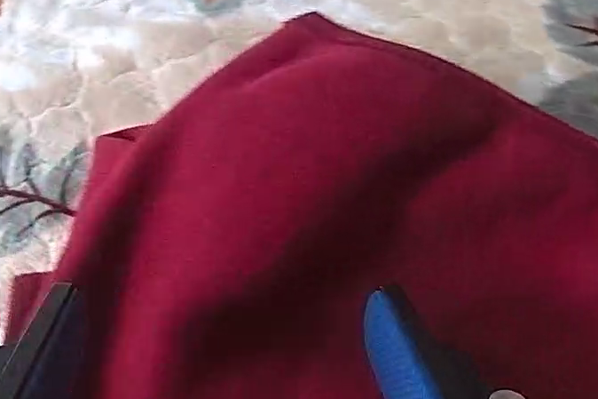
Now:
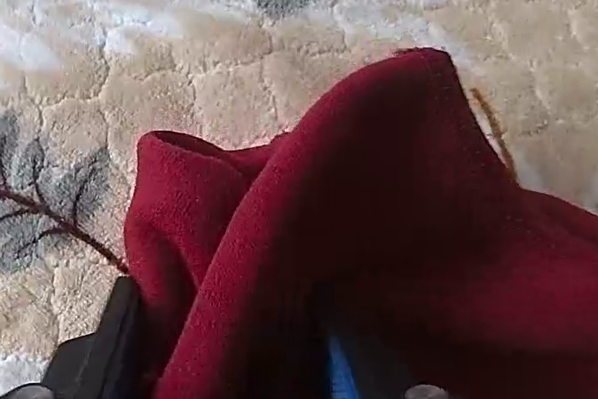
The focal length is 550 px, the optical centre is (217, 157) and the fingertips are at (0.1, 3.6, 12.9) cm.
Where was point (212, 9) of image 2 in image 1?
[162, 19]
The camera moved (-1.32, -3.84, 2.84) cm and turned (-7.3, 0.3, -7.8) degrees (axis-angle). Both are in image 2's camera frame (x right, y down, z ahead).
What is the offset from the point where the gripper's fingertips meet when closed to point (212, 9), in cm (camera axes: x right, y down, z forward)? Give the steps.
Same point in image 1: (162, 19)
Lens distortion: small
Without the rotation = (162, 19) rotated by (7.3, -0.3, 7.8) degrees = (182, -65)
Shift in y = -65 − 9 = -74 px
Pixels from centre = -65 − 157 = -222 px
Depth = (focal length × move down − pixels from centre × move ahead) ÷ shift = (550 × (-3.84) − (-222) × 2.84) ÷ (-74) = (-2112 − (-630.48)) ÷ (-74) = -1481.52 ÷ (-74) = 20.0 cm
Right of the camera = (x − centre x) × depth ÷ focal length = (212 − 217) × 20.0 ÷ 550 = -0.2 cm
Down from the camera = (y − centre y) × depth ÷ focal length = (9 − 157) × 20.0 ÷ 550 = -5.4 cm
From the fingertips = (right, down, depth) − fingertips = (-0.2, -5.4, 20.0) − (0.1, 3.6, 12.9) = (-0.3, -9.0, 7.1) cm
If I closed now, would that point be between the fingertips? no
